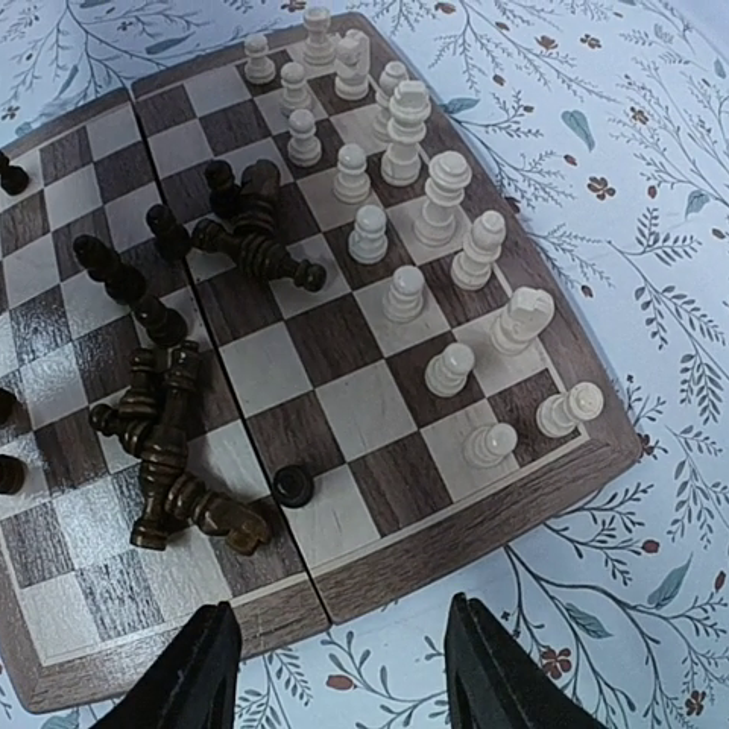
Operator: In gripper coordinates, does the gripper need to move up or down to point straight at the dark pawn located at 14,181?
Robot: up
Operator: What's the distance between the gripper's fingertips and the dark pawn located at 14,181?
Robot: 25.5 cm
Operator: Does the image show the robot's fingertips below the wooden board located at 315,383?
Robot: yes
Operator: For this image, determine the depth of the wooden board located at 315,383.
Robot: 19.6 cm
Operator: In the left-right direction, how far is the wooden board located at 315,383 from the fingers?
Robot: 0.7 cm to the left
